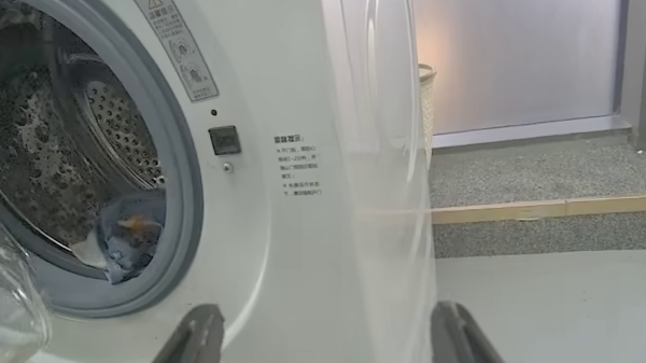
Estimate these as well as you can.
In this image, the depth of the spot at pixel <562, 320> is roughly 34.7 inches.
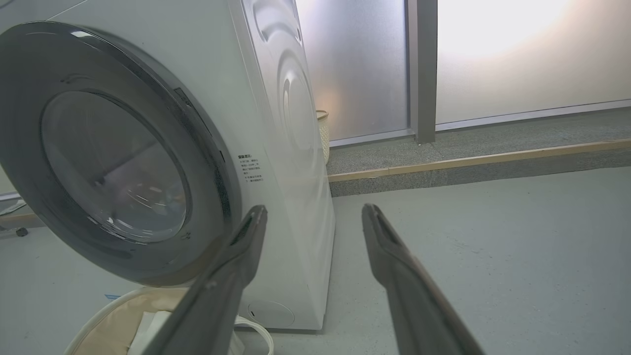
In this image, the depth of the spot at pixel <82, 339> is roughly 18.3 inches.
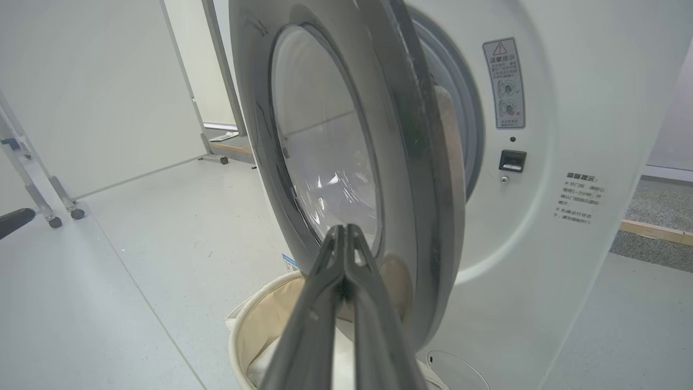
In this image, the depth of the spot at pixel <171, 340> is roughly 27.1 inches.
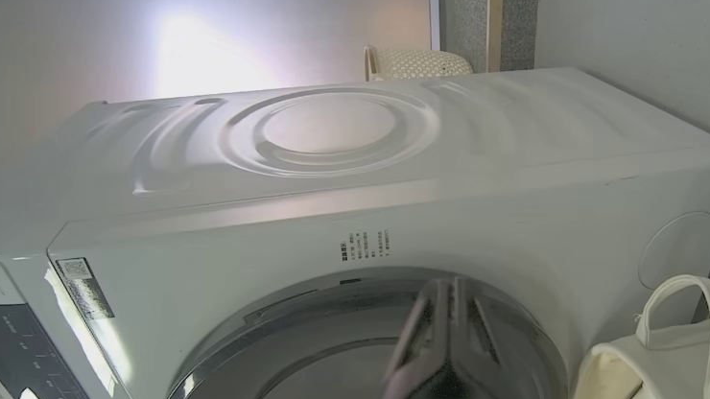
In this image, the depth of the spot at pixel <425, 141> is roughly 21.5 inches.
